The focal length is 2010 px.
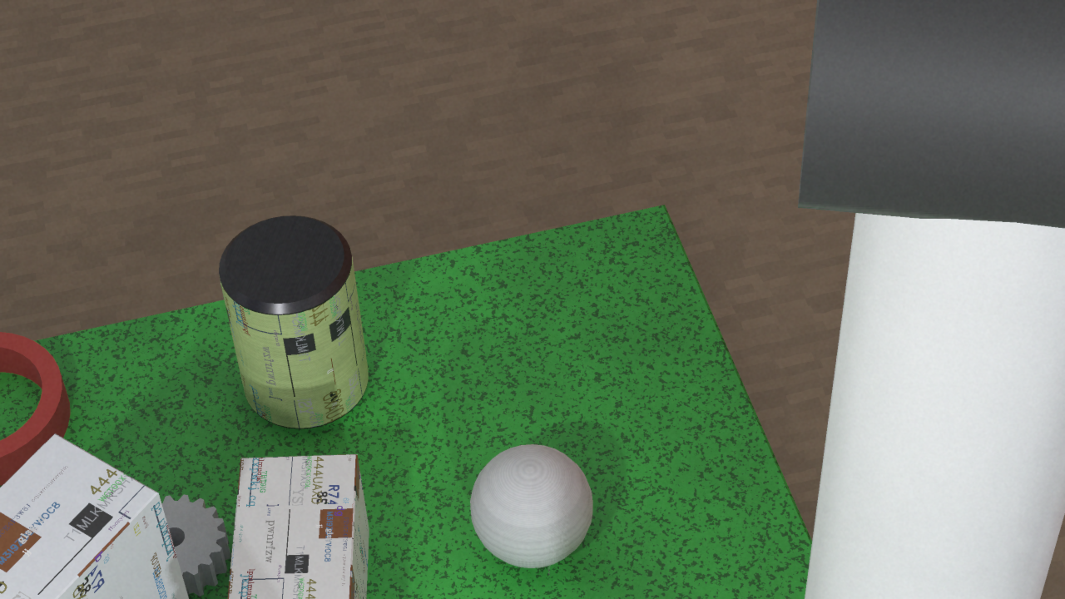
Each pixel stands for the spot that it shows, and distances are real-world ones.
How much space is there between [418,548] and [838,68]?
0.733 meters

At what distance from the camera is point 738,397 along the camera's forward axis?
1.179m

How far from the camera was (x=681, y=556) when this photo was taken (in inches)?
43.57

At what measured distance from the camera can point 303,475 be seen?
1.061 meters

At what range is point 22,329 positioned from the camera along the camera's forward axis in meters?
2.081

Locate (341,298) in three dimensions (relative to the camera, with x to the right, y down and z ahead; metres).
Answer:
(-0.105, -0.001, 1.108)

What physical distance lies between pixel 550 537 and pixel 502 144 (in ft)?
3.997

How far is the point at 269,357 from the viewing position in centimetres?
112.1

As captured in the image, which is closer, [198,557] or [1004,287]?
[1004,287]

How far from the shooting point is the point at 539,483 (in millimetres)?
1061

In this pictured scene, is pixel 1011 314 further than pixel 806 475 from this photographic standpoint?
No

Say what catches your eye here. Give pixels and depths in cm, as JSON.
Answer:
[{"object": "can", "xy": [295, 320], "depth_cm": 109.6}]

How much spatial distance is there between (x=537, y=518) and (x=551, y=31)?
1377 millimetres

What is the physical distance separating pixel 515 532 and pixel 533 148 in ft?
3.975

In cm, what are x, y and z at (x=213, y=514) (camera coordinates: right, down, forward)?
(-17.6, 11.9, 110.9)

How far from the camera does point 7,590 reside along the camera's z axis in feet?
2.940

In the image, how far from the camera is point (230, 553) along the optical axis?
43.94 inches

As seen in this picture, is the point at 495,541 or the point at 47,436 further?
the point at 47,436
